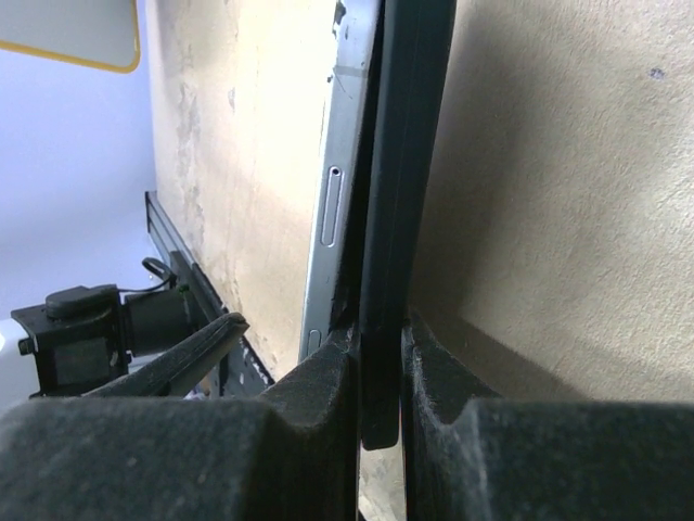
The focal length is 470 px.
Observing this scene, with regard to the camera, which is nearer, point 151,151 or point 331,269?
point 331,269

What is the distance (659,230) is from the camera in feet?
0.322

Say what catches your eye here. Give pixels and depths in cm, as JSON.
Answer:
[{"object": "black phone case", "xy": [402, 218], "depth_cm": 9.9}]

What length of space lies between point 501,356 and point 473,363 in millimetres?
14

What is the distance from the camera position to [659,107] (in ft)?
0.314

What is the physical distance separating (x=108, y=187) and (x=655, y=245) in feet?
2.299

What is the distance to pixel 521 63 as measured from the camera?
12.6cm

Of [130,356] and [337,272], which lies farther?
[130,356]

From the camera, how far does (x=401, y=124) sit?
87 millimetres

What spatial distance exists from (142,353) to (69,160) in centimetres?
32.2

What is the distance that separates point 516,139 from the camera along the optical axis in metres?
0.130

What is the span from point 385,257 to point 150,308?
1.330ft

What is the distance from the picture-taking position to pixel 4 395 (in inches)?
15.00

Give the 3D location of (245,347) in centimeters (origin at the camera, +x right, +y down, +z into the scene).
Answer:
(-7.9, 6.9, 38.0)

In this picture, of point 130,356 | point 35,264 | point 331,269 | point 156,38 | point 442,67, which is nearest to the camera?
point 442,67

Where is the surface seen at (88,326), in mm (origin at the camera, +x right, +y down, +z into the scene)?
(-215, 55, 410)

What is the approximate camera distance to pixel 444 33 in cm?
7.9

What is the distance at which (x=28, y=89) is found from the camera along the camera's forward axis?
1.921ft
